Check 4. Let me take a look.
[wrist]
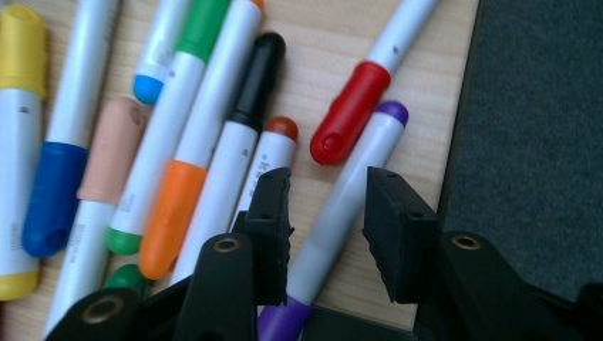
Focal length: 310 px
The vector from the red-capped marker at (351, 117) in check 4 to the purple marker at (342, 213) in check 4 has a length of 0.040 m.
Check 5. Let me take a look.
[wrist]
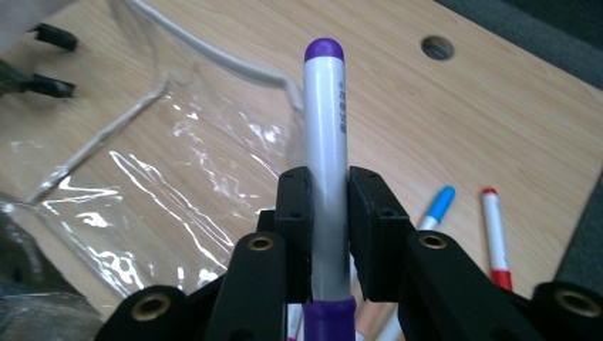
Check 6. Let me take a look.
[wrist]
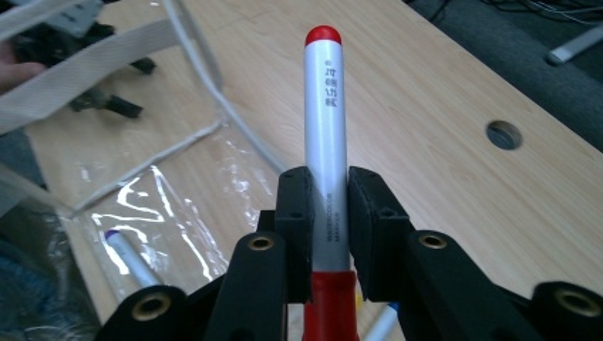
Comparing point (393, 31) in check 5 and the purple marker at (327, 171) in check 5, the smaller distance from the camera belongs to the purple marker at (327, 171) in check 5.
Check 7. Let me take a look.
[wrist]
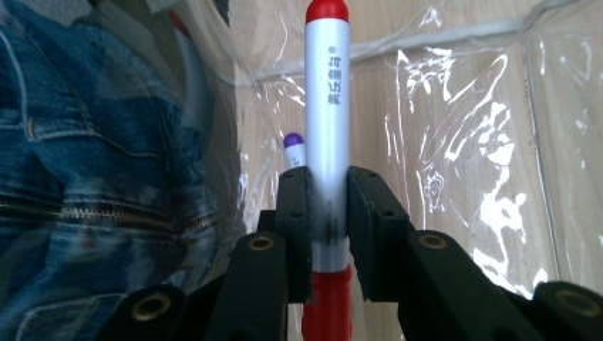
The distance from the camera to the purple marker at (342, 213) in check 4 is 0.123 m.
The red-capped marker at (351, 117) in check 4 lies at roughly 0.128 m from the camera.
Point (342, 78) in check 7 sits 0.109 m from the camera.
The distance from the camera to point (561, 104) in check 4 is 0.791 m.
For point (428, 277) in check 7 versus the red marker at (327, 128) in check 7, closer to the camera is point (428, 277) in check 7.
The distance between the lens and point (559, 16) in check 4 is 0.843 m.
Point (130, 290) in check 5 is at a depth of 0.290 m.
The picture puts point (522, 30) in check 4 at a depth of 0.841 m.
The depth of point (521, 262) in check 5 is 0.321 m.
